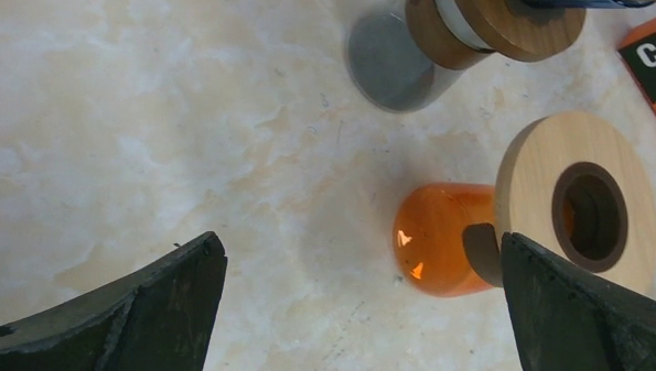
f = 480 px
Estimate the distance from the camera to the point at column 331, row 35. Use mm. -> 368
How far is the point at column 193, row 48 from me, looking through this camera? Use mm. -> 325
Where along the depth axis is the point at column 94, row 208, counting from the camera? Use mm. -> 288
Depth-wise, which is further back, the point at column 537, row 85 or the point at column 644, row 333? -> point at column 537, row 85
